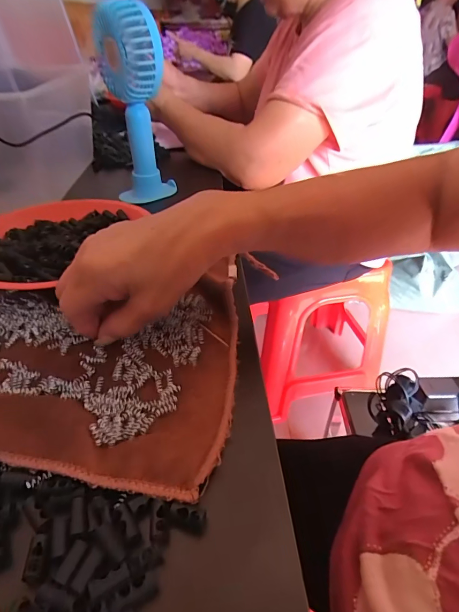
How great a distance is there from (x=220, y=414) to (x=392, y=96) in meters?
0.656

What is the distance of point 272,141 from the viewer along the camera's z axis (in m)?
0.584

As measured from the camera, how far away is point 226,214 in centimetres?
26.1

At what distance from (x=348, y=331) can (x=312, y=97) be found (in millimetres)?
1094

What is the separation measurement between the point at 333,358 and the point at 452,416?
0.790 m

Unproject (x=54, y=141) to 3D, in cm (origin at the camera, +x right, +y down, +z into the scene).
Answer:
(-29.1, -27.3, 62.2)

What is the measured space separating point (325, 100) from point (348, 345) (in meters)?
1.151

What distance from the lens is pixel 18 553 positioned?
0.611ft

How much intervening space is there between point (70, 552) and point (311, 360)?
1.439 meters

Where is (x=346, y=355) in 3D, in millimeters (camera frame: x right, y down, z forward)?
(493, 210, 1574)

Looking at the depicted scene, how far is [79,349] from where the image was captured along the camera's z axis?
28.2 centimetres

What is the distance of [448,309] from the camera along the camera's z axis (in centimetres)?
152.1

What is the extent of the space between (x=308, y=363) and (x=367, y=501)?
1241 mm

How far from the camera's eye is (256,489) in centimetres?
38.0

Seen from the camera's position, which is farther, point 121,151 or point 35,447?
point 121,151

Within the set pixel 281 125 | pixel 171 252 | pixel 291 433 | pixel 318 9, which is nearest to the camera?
pixel 171 252

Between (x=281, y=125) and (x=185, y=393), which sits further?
(x=281, y=125)

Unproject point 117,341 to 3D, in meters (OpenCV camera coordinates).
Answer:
(-0.086, 0.028, 0.285)

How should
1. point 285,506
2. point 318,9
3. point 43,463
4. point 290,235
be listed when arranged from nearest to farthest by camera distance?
point 43,463, point 290,235, point 285,506, point 318,9

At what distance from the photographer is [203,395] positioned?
0.252 m

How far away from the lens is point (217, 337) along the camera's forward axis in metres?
0.296

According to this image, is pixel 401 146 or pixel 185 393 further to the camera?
pixel 401 146

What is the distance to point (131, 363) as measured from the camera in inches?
10.67
